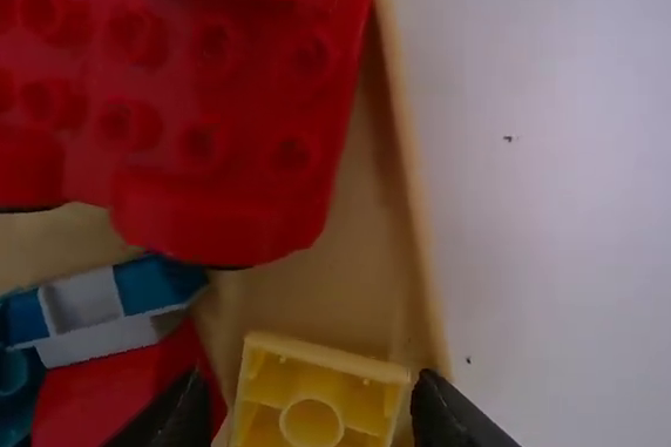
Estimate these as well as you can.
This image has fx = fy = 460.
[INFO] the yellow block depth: 0.096 meters.
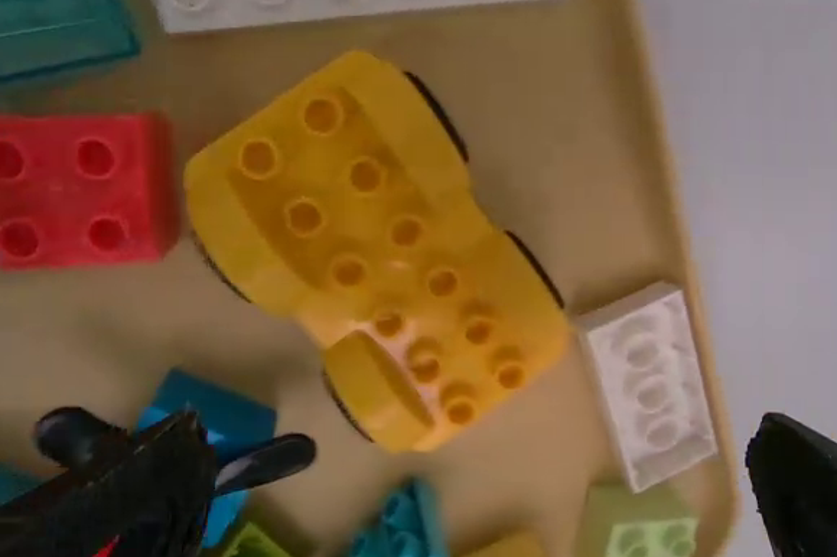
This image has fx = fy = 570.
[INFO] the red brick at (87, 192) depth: 0.118 meters.
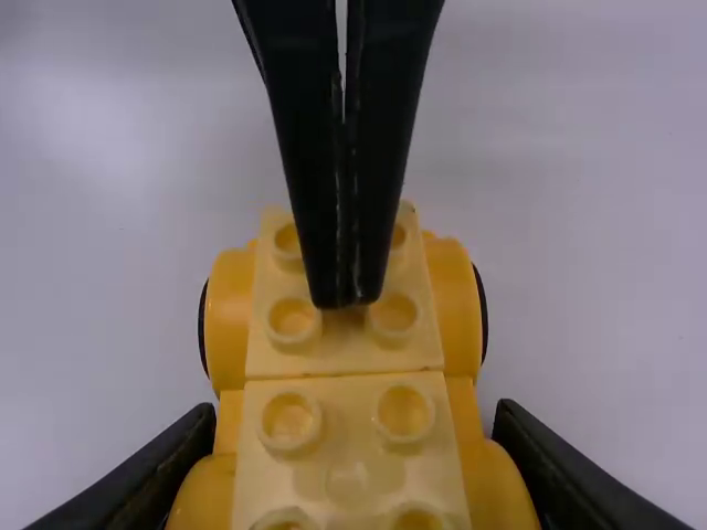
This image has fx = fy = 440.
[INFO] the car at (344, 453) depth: 0.059 meters.
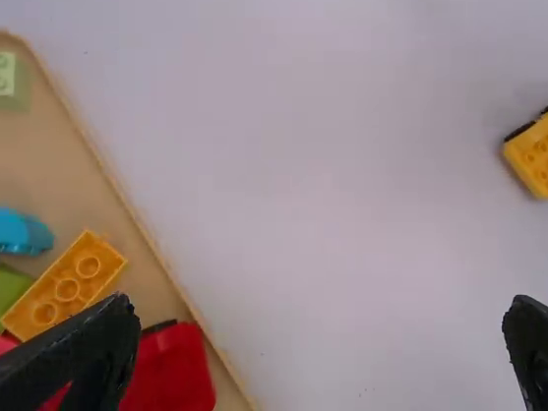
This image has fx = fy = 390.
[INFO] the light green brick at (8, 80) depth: 0.251 meters.
